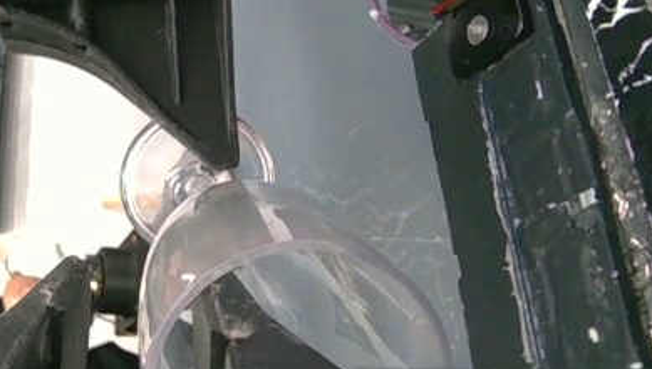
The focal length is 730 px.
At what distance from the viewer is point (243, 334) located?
3.81 inches

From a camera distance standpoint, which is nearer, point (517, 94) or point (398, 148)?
point (517, 94)

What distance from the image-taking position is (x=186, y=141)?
307 millimetres

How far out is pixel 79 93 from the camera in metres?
2.386

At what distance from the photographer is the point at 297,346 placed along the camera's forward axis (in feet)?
0.312

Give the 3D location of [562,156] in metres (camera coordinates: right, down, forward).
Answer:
(0.136, -0.017, 0.468)

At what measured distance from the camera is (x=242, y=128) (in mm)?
327

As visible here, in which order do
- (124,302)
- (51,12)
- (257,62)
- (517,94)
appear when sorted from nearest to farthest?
(51,12) < (517,94) < (257,62) < (124,302)

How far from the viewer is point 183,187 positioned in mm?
322

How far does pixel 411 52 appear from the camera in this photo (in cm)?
60.3

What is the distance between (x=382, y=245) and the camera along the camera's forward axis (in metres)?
0.614

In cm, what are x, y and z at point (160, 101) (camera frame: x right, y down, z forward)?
(-7.1, -3.5, 30.2)

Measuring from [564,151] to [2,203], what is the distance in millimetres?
2043

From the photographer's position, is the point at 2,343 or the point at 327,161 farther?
the point at 327,161

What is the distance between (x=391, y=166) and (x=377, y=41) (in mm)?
117

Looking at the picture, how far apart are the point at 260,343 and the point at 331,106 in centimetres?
62.2

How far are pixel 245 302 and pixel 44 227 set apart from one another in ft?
7.418

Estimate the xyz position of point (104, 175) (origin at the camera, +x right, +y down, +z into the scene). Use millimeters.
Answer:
(-736, -31, 2338)

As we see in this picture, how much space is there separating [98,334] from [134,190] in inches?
35.29

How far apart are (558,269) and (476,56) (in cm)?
16.0

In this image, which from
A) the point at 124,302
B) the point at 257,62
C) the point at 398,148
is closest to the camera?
the point at 398,148

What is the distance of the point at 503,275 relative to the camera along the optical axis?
0.492 meters
